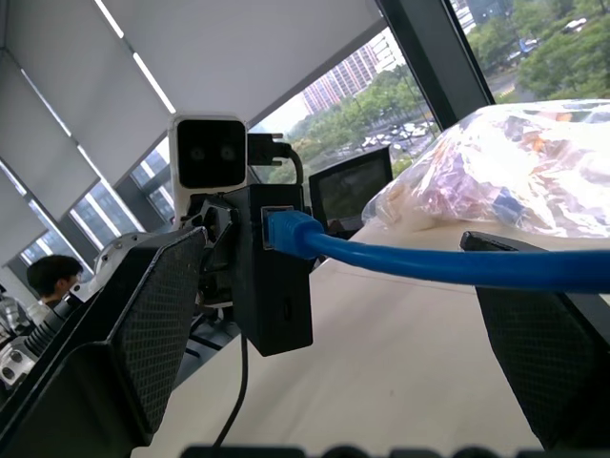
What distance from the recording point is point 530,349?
7.5 cm

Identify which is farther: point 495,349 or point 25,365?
point 25,365

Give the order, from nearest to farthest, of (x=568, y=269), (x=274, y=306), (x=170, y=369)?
(x=568, y=269), (x=170, y=369), (x=274, y=306)

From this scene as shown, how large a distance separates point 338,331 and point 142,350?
0.401 metres

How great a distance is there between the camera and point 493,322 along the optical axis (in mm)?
87

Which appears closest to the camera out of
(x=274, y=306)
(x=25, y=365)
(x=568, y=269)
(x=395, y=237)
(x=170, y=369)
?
(x=568, y=269)

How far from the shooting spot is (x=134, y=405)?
66mm

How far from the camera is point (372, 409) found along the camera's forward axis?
1.002ft

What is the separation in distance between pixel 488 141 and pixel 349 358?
0.334 m

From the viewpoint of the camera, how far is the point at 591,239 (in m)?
0.310

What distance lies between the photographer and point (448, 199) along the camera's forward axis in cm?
46.9

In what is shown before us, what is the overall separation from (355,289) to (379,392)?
0.202m

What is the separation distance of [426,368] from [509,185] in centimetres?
24.0

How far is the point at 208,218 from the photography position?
0.593 feet

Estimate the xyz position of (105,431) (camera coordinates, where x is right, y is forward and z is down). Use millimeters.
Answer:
(-33, 63, 34)

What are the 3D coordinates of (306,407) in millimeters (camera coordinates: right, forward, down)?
(6, 362, 173)

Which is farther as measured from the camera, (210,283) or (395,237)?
(395,237)

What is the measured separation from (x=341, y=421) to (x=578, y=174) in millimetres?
329

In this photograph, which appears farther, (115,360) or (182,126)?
(182,126)

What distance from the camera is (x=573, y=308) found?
0.213ft

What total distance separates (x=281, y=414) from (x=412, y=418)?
153 mm

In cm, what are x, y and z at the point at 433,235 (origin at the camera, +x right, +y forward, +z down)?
(17.3, 48.6, 0.8)

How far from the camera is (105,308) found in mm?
65
